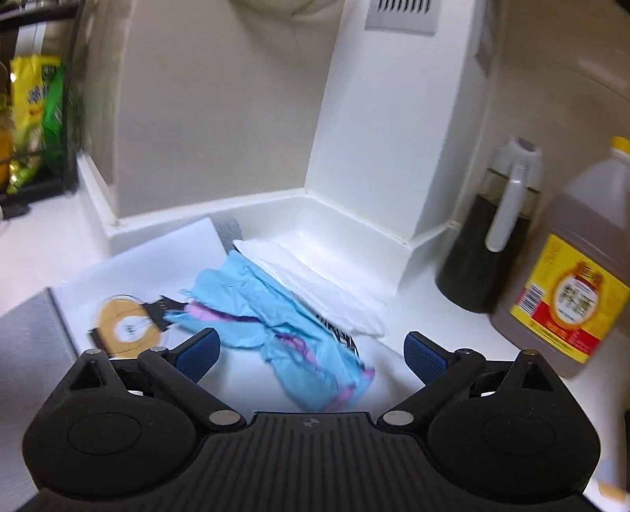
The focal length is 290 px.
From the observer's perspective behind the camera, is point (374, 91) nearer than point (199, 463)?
No

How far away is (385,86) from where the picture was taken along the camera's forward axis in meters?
0.254

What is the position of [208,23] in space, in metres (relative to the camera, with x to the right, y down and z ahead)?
(-0.084, -0.191, 0.167)

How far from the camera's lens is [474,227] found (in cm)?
28.4

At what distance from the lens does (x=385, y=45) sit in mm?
236

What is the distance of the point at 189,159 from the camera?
0.749 ft

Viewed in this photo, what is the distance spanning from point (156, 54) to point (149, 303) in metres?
0.193

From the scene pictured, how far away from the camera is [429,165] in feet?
0.836

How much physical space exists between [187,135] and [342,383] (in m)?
0.220

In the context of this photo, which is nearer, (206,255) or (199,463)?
(199,463)

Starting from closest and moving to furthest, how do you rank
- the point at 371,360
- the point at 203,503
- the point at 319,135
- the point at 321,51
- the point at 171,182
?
1. the point at 203,503
2. the point at 371,360
3. the point at 171,182
4. the point at 321,51
5. the point at 319,135

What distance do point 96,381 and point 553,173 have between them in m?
0.431

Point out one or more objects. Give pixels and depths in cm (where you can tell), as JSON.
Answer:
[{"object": "crumpled light-blue wrapper", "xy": [276, 335], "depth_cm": 16.8}, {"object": "counter", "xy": [414, 315], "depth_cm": 28.1}, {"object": "amber jug", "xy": [567, 276]}, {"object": "round yellow-and-white disc", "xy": [128, 327], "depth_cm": 17.8}]

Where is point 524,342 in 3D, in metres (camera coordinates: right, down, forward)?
(0.229, 0.087, 0.250)

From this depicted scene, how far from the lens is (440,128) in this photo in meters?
0.236

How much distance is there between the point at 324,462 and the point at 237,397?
12.9 cm

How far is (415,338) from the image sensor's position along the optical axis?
0.391 feet

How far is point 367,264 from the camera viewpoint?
31.7 centimetres
